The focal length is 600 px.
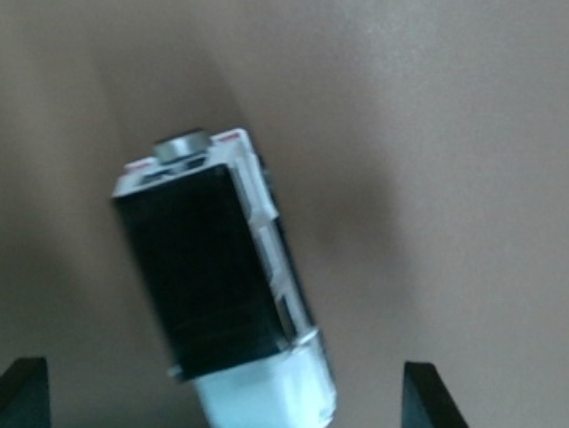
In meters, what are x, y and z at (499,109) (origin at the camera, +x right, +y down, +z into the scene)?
(0.086, -0.042, 0.240)

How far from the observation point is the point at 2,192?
10.03 inches

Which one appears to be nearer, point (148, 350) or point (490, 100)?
point (490, 100)

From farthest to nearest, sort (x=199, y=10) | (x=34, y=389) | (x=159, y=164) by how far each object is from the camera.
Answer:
(x=199, y=10), (x=159, y=164), (x=34, y=389)

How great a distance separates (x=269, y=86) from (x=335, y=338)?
112 millimetres

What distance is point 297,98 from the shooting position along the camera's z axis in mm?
241

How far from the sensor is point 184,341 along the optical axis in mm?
209

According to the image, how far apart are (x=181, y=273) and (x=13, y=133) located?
0.351 feet

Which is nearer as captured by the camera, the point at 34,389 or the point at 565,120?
the point at 34,389

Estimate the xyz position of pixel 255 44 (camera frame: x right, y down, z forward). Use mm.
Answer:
(-12, -68, 236)

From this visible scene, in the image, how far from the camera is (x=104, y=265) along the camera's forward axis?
262 millimetres

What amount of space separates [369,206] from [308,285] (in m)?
0.04

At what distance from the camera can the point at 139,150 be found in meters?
0.25

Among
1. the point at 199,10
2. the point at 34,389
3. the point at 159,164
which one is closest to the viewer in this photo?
the point at 34,389

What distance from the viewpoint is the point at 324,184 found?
25.0 cm

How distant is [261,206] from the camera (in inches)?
8.82

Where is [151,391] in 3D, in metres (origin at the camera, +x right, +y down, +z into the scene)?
(-0.060, 0.079, 0.277)

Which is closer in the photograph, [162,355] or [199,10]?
[199,10]

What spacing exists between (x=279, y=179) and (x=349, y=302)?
6.1 cm

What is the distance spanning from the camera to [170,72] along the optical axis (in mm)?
240

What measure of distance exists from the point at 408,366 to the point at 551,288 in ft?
0.47

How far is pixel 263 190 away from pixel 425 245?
0.240 feet

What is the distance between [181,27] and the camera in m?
0.23
